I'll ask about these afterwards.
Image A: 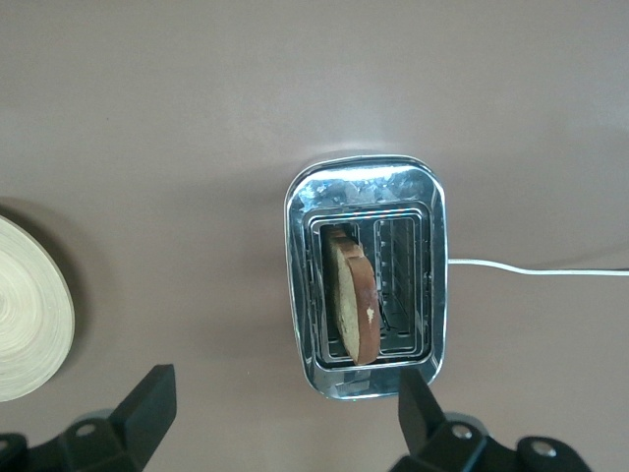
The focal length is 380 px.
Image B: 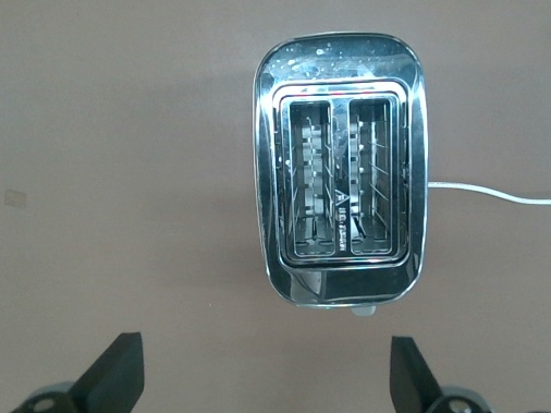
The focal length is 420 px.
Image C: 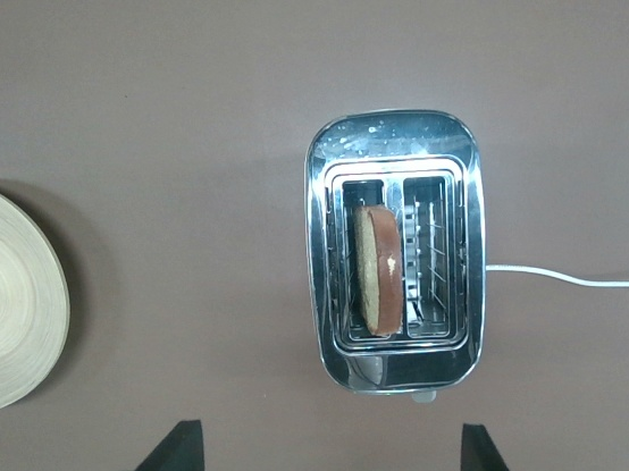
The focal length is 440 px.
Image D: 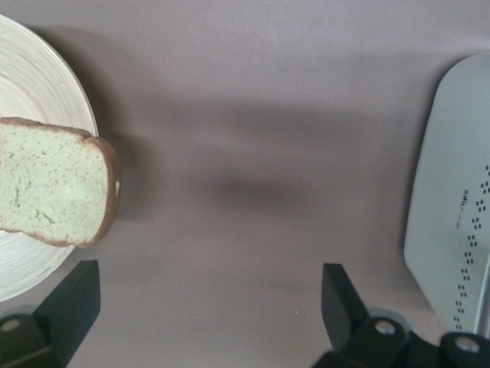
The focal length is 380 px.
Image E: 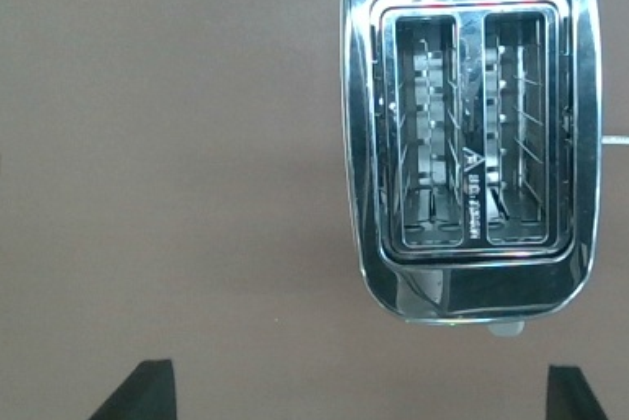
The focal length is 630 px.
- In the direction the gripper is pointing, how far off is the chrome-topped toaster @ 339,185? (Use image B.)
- 22.1 cm.
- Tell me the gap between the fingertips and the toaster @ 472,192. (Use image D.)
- 21.2 cm.
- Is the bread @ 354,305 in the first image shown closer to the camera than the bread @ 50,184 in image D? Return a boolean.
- True
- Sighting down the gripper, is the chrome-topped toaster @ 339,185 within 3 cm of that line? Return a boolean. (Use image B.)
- False
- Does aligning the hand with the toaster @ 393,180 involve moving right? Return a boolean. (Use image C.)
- True
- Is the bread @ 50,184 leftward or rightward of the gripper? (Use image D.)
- Left.
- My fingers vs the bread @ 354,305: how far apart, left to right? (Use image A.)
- 4.4 cm to the right.
